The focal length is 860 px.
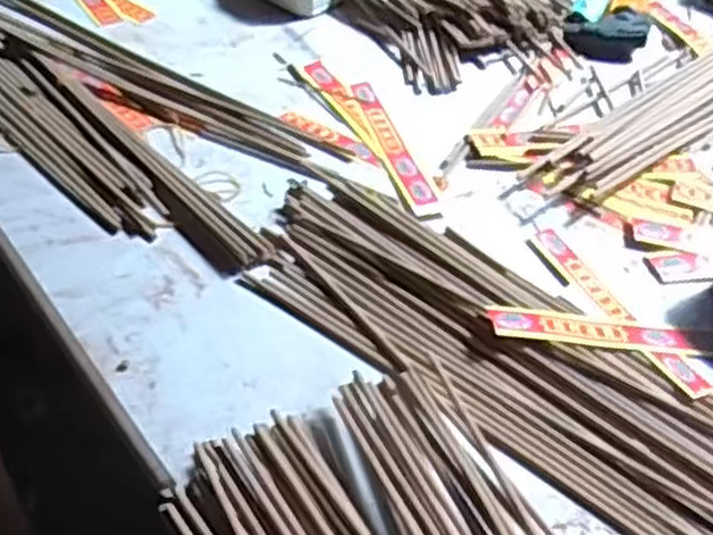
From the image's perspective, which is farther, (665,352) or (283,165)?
(283,165)

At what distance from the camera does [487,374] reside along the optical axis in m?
0.48

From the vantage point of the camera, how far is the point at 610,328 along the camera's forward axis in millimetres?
511

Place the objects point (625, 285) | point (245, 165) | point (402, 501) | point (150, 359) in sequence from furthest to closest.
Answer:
1. point (245, 165)
2. point (625, 285)
3. point (150, 359)
4. point (402, 501)

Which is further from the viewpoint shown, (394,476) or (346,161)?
(346,161)

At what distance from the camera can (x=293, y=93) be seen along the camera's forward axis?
0.67 m

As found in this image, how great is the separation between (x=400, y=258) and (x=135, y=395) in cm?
18.4

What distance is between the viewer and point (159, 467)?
1.437 feet

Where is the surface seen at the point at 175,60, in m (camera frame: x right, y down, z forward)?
(-0.143, -0.162, 0.684)

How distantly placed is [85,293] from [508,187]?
0.29m

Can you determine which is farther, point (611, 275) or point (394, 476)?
point (611, 275)

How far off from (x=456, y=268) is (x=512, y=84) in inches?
8.50

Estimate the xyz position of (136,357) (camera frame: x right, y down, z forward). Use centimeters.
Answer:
(-12.4, 5.1, 48.2)

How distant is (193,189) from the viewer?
0.57m

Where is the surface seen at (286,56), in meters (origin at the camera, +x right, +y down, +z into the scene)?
(-0.057, -0.170, 0.704)

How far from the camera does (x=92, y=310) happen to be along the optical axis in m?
0.51

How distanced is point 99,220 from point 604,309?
324 millimetres

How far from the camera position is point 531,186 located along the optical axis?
607mm

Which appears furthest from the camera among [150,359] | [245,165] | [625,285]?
[245,165]

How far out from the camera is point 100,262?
20.93 inches

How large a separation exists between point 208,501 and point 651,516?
22.1 centimetres

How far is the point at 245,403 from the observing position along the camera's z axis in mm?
470

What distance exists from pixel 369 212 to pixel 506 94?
0.18 metres
